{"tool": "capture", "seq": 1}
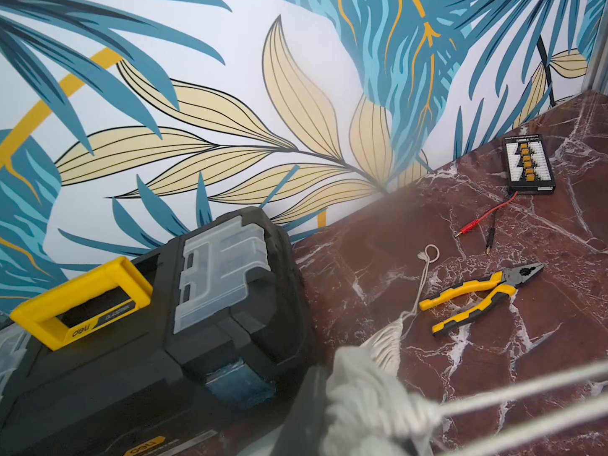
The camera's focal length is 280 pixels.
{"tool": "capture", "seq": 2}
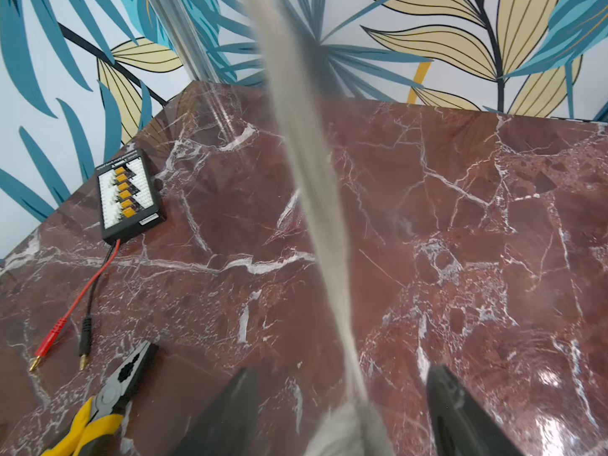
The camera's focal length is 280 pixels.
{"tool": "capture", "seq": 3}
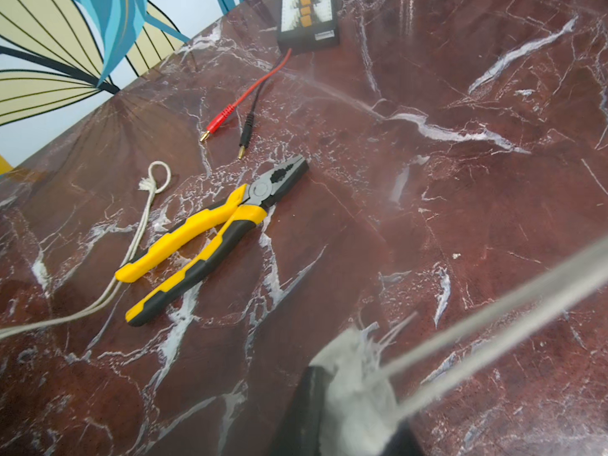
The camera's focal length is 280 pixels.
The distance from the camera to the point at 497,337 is 163 millimetres.
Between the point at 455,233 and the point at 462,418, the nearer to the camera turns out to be the point at 462,418.
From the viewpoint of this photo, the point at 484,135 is 214 millimetres away.
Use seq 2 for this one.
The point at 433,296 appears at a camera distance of 257 millimetres.
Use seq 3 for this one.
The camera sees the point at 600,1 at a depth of 226 millimetres.
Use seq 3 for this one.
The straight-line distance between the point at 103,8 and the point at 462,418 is 491 millimetres.
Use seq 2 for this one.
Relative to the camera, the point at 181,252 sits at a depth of 354 millimetres.
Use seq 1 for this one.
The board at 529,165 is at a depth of 454 millimetres.
